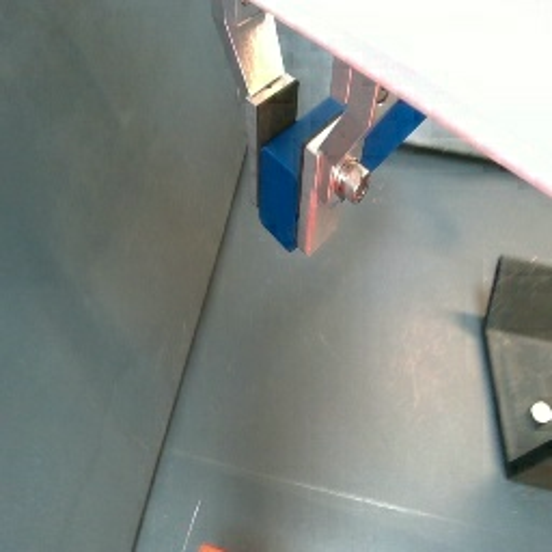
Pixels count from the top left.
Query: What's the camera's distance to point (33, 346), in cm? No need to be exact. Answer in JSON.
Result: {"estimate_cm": 16}
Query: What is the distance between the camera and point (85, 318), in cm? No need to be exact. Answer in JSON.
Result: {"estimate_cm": 18}
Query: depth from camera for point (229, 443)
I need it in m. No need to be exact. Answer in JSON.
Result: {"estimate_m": 0.21}
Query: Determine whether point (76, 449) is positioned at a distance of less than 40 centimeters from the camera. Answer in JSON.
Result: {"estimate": true}
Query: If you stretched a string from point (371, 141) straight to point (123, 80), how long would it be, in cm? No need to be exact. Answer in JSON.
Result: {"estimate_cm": 17}
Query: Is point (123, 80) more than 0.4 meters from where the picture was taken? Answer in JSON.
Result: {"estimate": false}
